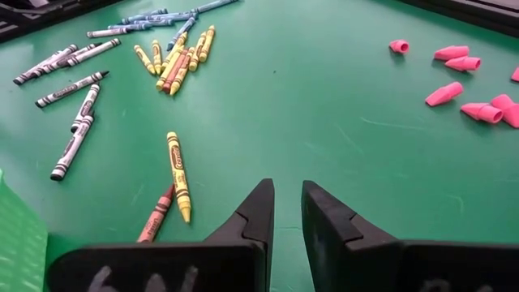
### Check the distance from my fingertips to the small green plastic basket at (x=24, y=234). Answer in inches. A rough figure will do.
The fingertips are 7 inches from the small green plastic basket at (x=24, y=234).

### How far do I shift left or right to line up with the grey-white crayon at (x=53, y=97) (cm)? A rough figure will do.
Approximately 28 centimetres left.

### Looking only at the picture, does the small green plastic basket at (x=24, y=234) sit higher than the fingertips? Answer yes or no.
No.

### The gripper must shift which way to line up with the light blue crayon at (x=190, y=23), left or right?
Left, no doubt.

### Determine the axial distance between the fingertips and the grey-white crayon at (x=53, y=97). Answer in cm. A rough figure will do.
About 24 centimetres, forward only.

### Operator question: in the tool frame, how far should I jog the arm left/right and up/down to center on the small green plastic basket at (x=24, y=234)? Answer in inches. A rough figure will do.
The in-plane displacement from the gripper axis to the small green plastic basket at (x=24, y=234) amounts to 7 inches left and 2 inches down.

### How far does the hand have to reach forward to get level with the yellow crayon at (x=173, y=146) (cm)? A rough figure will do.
Approximately 13 centimetres.

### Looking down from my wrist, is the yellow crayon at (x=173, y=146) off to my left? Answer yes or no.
yes

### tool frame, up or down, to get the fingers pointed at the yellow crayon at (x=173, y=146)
To aim directly at the yellow crayon at (x=173, y=146), the end effector must shift, in its own frame, down.

